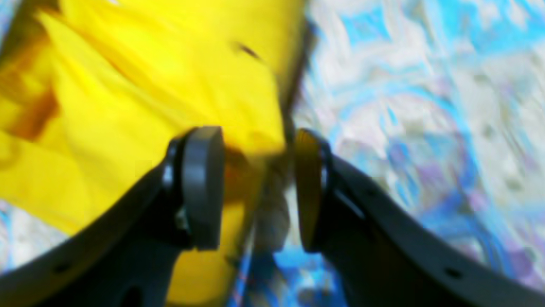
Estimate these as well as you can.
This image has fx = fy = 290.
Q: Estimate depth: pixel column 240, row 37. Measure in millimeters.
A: 178 mm.
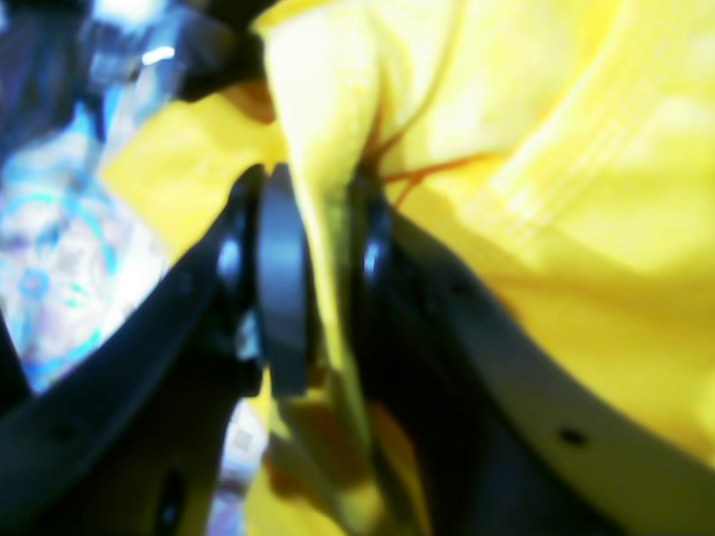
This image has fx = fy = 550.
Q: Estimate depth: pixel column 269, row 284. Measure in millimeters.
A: 94 mm.
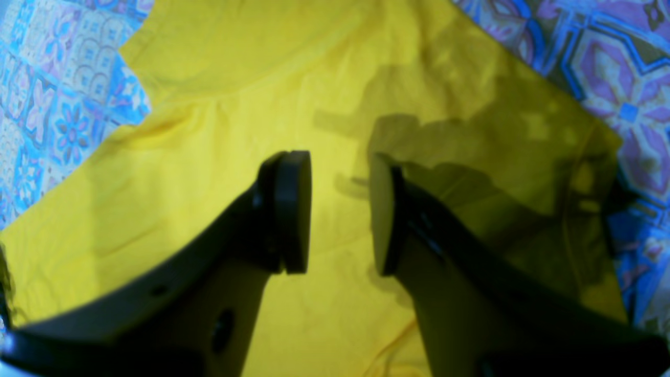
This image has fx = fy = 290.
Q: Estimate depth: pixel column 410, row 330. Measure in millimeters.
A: 178 mm.
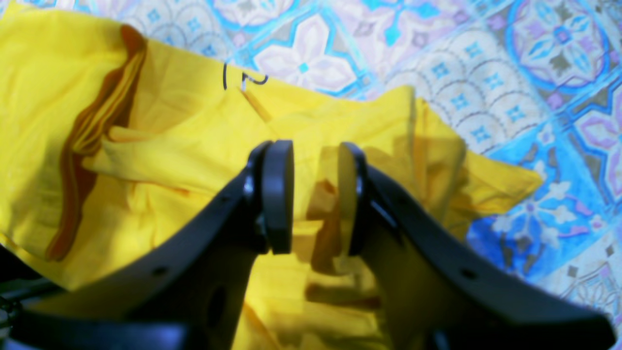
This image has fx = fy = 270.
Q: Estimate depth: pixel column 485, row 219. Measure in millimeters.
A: 195 mm.
